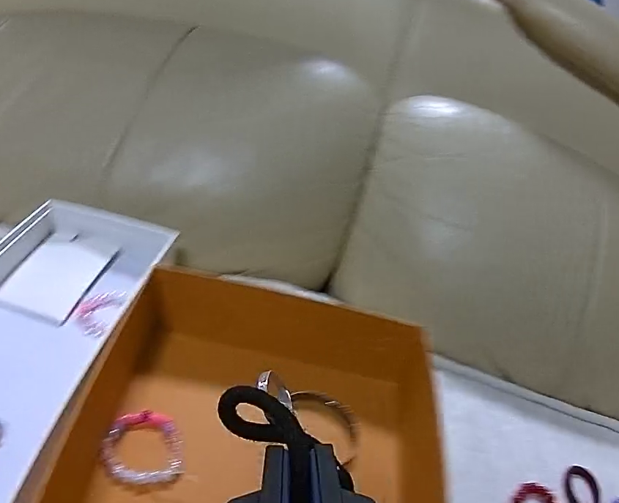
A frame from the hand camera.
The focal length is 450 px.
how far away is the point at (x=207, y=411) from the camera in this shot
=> around 276 mm
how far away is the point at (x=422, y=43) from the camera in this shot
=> around 519 mm
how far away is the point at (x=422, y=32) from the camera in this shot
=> around 518 mm
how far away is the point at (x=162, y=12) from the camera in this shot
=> around 502 mm
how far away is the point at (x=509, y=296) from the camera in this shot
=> around 402 mm
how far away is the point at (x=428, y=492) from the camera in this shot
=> around 224 mm
